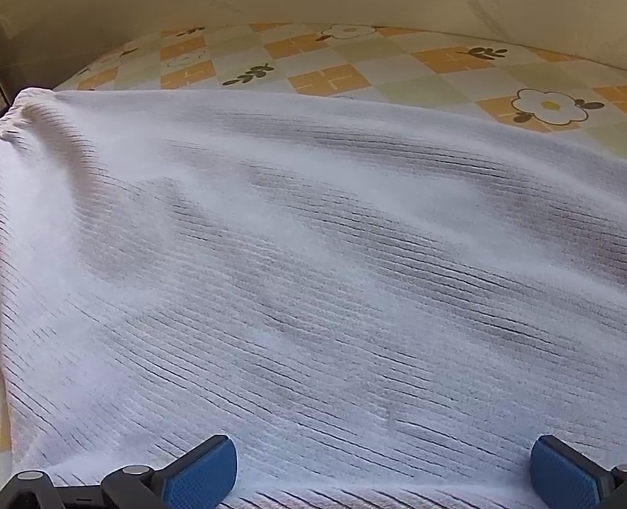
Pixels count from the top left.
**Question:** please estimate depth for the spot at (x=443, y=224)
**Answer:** 19.1 centimeters

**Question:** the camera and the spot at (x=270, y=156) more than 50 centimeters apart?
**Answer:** no

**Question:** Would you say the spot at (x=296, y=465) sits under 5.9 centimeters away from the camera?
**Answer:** no

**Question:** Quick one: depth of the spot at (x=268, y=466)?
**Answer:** 13.6 centimeters

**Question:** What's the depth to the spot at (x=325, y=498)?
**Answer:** 11.4 centimeters

